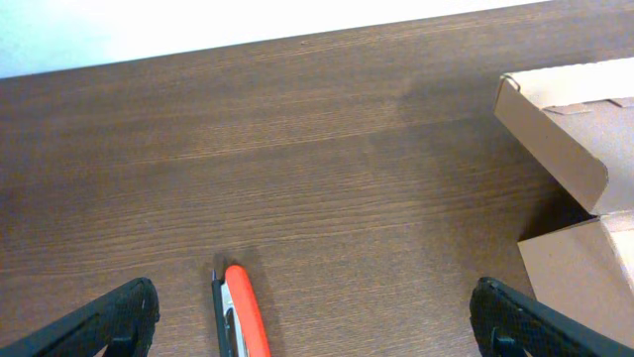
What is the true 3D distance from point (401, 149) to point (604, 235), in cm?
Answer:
18.2 centimetres
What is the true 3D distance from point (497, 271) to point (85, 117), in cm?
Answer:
47.7 centimetres
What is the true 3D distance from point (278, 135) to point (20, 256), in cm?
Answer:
28.9 centimetres
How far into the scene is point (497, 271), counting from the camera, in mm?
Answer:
299 millimetres
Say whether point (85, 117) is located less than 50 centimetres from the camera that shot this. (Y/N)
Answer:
Y
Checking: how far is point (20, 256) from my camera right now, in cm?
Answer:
32.2 centimetres
